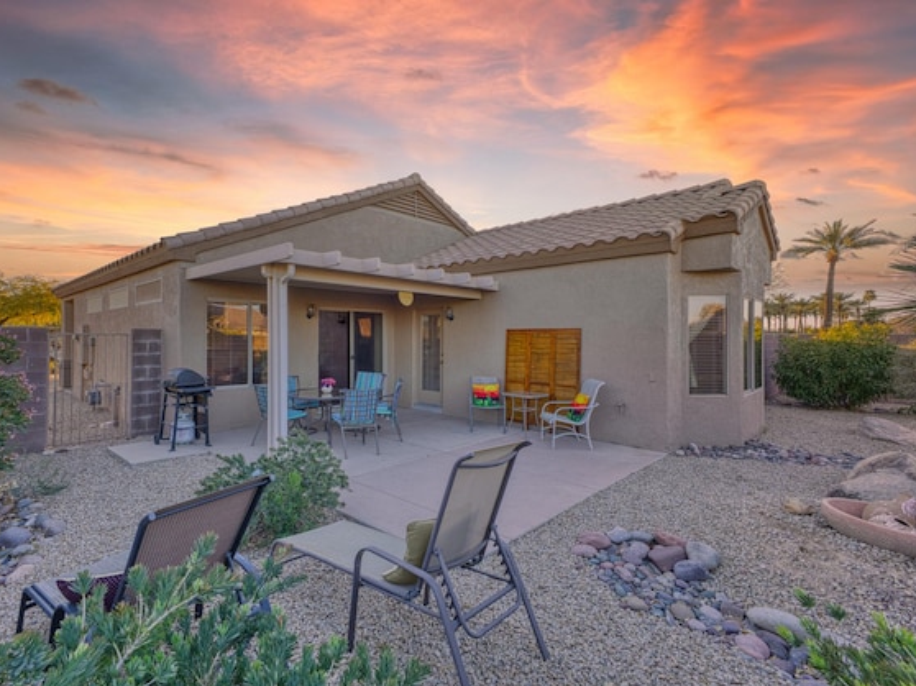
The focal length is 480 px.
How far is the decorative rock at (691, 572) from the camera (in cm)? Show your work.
Endpoints: (672, 569), (709, 575)
Real size ≈ 28.6 cm
Size in the image = √((709 - 672)² + (575 - 569)²) = 37 px
Depth = focal length · real size / size in the image = 480 · 28.6 / 37 = 371.0 cm
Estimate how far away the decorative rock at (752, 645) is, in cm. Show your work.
Endpoints: (735, 635), (769, 655)
Real size ≈ 23.3 cm
Size in the image = √((769 - 735)² + (655 - 635)²) = 39 px
Depth = focal length · real size / size in the image = 480 · 23.3 / 39 = 286.8 cm
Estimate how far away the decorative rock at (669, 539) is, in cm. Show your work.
Endpoints: (652, 535), (685, 544)
Real size ≈ 29.1 cm
Size in the image = √((685 - 652)² + (544 - 535)²) = 34 px
Depth = focal length · real size / size in the image = 480 · 29.1 / 34 = 410.8 cm
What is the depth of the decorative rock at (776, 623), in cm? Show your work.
Endpoints: (745, 614), (804, 629)
Real size ≈ 38.1 cm
Size in the image = √((804 - 745)² + (629 - 614)²) = 61 px
Depth = focal length · real size / size in the image = 480 · 38.1 / 61 = 299.8 cm
